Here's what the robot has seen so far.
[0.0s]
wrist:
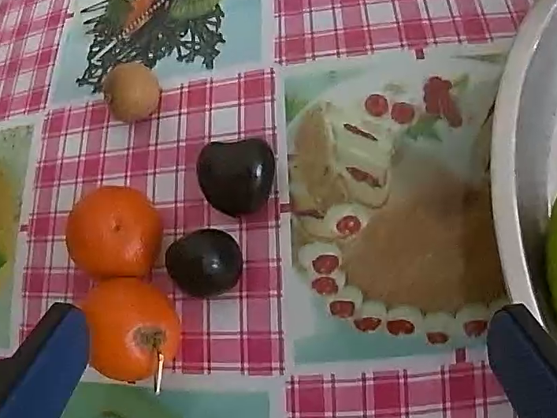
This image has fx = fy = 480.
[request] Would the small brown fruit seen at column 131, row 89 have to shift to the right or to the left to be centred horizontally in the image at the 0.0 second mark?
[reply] Right.
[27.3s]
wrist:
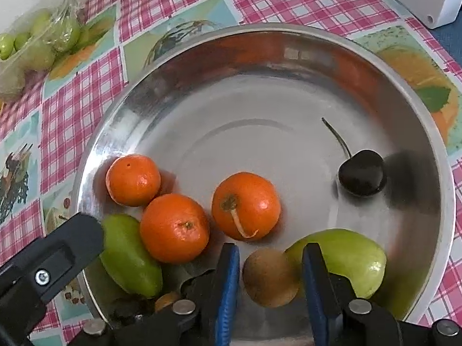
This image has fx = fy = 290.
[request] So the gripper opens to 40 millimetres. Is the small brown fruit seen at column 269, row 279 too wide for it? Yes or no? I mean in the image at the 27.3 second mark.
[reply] No.
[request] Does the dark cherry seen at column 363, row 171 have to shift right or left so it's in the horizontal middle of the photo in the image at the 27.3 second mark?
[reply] Left.
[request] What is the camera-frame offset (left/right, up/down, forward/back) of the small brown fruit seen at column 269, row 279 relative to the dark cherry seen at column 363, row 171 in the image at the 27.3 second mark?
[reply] Left 50 millimetres, then down 45 millimetres, then back 33 millimetres.
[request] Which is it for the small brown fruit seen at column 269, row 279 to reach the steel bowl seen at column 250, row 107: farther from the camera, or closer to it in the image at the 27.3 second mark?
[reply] Farther.
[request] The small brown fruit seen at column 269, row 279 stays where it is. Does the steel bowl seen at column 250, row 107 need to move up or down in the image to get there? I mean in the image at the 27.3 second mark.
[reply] Down.
